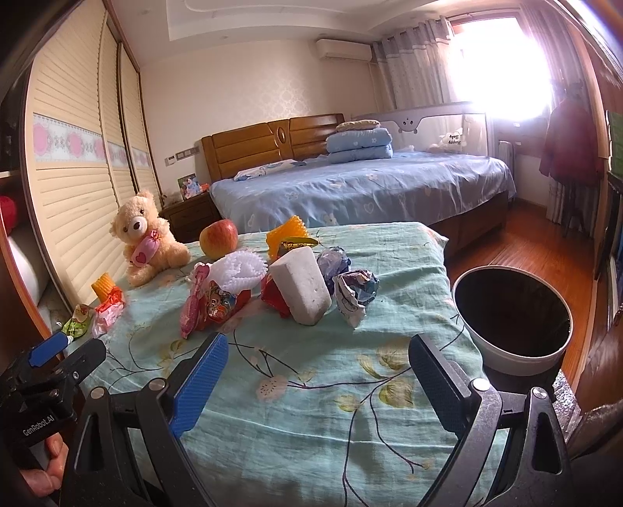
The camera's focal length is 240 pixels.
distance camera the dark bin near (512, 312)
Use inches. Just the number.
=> 12.3
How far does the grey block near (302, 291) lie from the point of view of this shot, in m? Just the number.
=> 0.253
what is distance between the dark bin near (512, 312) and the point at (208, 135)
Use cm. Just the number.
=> 281.6
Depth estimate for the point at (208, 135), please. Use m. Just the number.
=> 2.137
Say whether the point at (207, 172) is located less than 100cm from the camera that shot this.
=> no
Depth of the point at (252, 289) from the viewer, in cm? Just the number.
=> 36.5
